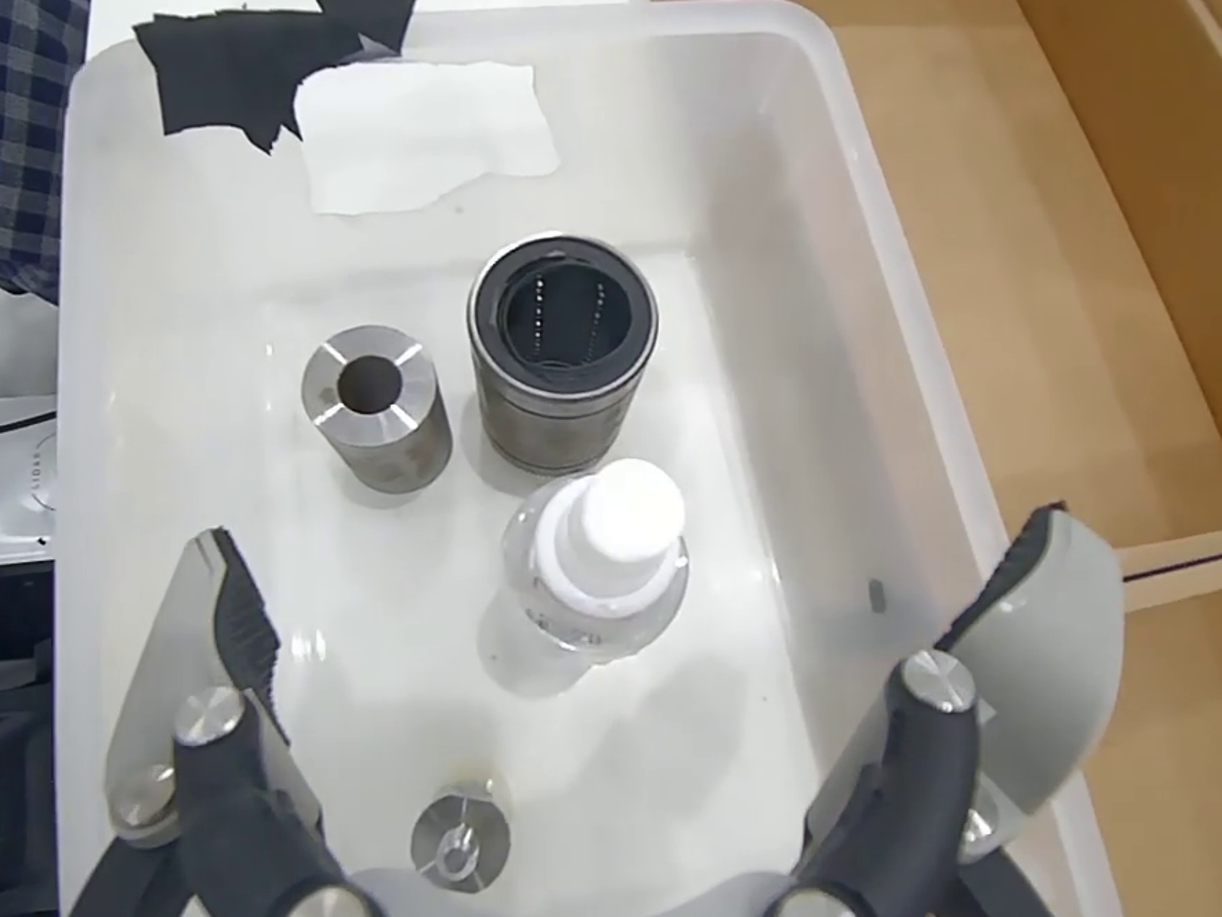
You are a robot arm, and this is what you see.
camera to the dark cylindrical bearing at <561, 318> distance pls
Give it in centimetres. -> 19.9 centimetres
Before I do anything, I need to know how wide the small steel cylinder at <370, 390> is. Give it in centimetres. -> 3.5 centimetres
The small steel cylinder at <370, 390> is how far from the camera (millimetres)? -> 195 millimetres
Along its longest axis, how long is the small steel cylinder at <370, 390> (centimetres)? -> 5.5 centimetres
